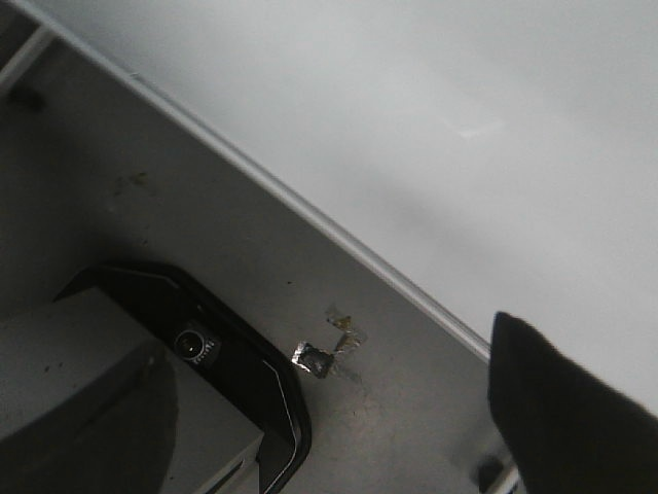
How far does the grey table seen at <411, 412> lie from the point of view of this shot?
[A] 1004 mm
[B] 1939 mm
[A]
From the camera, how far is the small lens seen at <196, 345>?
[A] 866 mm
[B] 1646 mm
[A]
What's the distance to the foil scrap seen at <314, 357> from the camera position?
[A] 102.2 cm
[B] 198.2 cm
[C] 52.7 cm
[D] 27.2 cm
[A]
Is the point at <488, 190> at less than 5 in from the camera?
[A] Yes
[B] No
[B]
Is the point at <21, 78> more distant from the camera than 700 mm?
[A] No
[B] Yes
[B]
